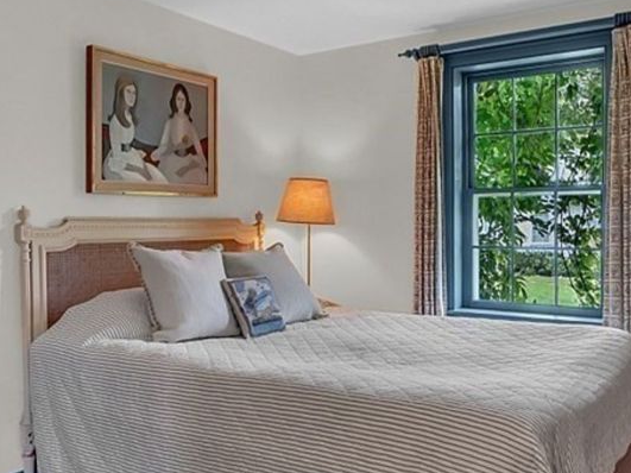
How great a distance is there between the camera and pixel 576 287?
146 inches

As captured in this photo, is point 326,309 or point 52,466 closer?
point 52,466

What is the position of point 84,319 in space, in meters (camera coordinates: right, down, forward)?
(-0.98, 0.35, 2.81)

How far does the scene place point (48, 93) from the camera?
302 cm

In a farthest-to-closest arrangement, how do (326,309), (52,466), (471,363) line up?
(326,309) > (52,466) > (471,363)

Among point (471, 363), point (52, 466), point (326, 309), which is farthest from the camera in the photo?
point (326, 309)

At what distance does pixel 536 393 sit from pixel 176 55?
2.71 meters

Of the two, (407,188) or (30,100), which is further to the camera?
(407,188)

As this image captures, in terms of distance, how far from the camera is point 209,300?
293 cm

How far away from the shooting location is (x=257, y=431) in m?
2.08

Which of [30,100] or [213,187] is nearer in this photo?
[30,100]

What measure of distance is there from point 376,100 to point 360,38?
1.31 feet

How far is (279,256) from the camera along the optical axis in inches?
140

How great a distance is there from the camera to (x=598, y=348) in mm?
2447

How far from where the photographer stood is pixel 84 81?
3.18 metres

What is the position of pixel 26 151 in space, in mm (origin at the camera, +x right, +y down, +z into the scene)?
(-1278, -377, 2925)

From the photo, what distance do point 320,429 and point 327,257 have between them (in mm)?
2588

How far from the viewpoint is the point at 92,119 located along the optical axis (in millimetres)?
3168

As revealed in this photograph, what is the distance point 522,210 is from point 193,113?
2.01 m

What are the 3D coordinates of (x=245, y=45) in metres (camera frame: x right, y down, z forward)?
(-0.44, -1.20, 4.14)

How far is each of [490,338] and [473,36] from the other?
197 centimetres

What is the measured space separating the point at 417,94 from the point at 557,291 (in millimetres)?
1446

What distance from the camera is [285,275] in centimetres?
342
